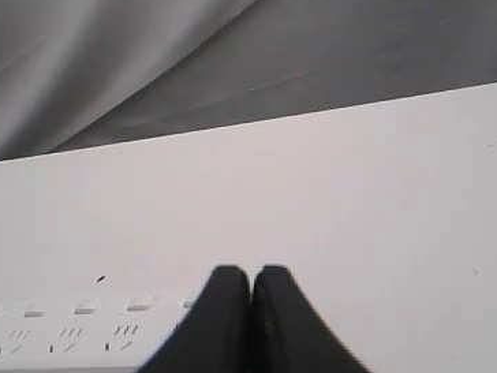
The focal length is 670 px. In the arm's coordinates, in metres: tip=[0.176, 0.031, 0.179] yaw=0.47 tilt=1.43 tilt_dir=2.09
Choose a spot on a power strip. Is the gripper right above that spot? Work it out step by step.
Power strip: at (83, 346)
Spot straight below the gripper: below the picture
Error right in the picture ≈ -0.156 m
Error up in the picture ≈ 0.224 m
Picture right, in the arm's axes = (cos(yaw), sin(yaw)) = (cos(0.47), sin(0.47)) = (0.892, 0.453)
Picture up, in the arm's axes = (-sin(yaw), cos(yaw)) = (-0.453, 0.892)
Move = error right × picture right + error up × picture up = -0.156 × (0.892, 0.453) + 0.224 × (-0.453, 0.892) = (-0.241, 0.129) m
Goal = tip + move = (0.176, 0.031) + (-0.241, 0.129) = (-0.065, 0.160) m
Length of the move = √((-0.241)² + 0.129²) = 0.273 m
Lined up (within 0.02 m)? 0.273 ≥ 0.02, so no
